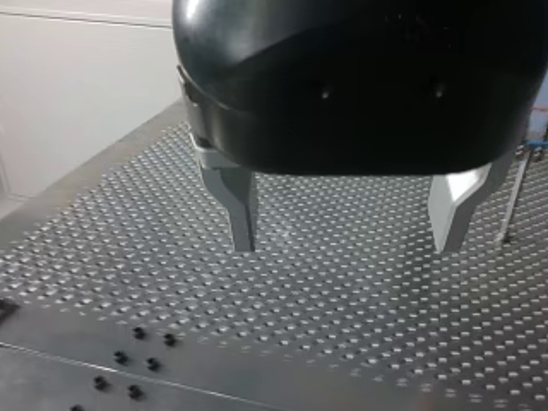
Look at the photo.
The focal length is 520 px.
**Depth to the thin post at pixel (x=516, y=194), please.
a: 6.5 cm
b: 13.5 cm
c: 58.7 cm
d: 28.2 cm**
c: 58.7 cm

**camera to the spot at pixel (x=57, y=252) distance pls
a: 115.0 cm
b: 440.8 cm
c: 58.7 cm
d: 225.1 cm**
c: 58.7 cm

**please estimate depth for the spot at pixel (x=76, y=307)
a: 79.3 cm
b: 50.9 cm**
b: 50.9 cm

